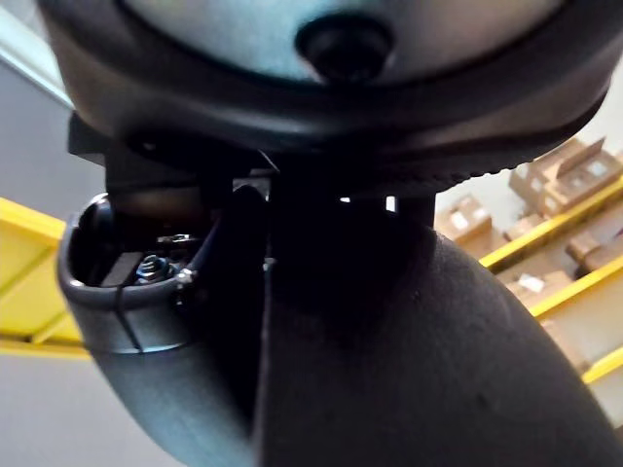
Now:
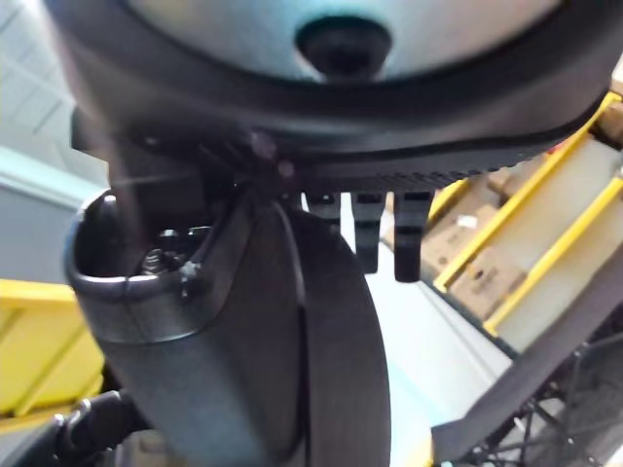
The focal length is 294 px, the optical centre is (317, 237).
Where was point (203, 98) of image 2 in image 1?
moved
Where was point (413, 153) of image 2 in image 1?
on the gripper
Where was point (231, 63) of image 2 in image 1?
moved
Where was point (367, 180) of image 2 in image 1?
on the gripper
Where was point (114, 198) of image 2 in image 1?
on the gripper
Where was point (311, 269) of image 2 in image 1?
moved
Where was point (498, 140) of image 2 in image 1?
on the gripper
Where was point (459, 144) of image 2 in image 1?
on the gripper
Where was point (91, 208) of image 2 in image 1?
on the gripper
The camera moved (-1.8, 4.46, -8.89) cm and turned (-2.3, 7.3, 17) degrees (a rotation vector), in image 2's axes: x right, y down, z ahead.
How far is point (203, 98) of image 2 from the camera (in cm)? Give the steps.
In image 1: it moved, so can't triangulate
Depth by eye ≈ 5.4 cm
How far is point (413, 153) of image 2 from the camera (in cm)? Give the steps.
In image 1: it moves with the camera, so can't triangulate
Depth by eye ≈ 6.2 cm
